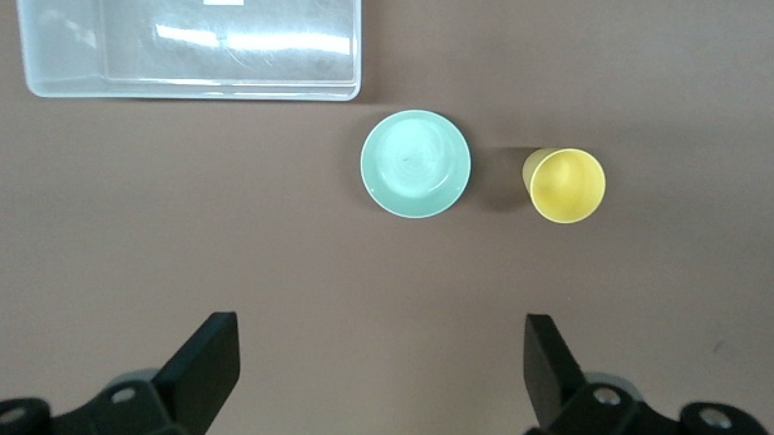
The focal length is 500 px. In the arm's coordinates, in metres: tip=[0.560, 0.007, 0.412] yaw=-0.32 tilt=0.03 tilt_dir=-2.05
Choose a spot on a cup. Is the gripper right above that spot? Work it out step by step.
Cup: pixel (565, 180)
Going straight down, the gripper lands at: (405, 166)
Offset right in the image ≈ 0.183 m
Offset up in the image ≈ -0.017 m
Image right, in the arm's axes = (cos(yaw), sin(yaw)) = (cos(-0.32), sin(-0.32)) = (0.949, -0.315)
Image up, in the arm's axes = (-sin(yaw), cos(yaw)) = (0.315, 0.949)
Move = offset right * image right + offset up * image up = 0.183 * (0.949, -0.315) + (-0.017) * (0.315, 0.949) = (0.168, -0.074) m
New position = tip + move = (0.560, 0.007) + (0.168, -0.074) = (0.728, -0.067) m
Distance to move = sqrt(0.168^2 + (-0.074)^2) = 0.184 m
Lined up (within 0.02 m)? 0.184 >= 0.02, so no
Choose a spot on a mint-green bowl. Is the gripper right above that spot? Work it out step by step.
Mint-green bowl: pixel (415, 158)
Going straight down, the gripper lands at: (405, 166)
Offset right in the image ≈ 0.011 m
Offset up in the image ≈ 0.009 m
Image right, in the arm's axes = (cos(yaw), sin(yaw)) = (cos(-0.32), sin(-0.32)) = (0.949, -0.315)
Image up, in the arm's axes = (-sin(yaw), cos(yaw)) = (0.315, 0.949)
Move = offset right * image right + offset up * image up = 0.011 * (0.949, -0.315) + 0.009 * (0.315, 0.949) = (0.013, 0.005) m
New position = tip + move = (0.560, 0.007) + (0.013, 0.005) = (0.573, 0.012) m
Distance to move = sqrt(0.013^2 + 0.005^2) = 0.014 m
Lined up (within 0.02 m)? 0.014 < 0.02, so yes
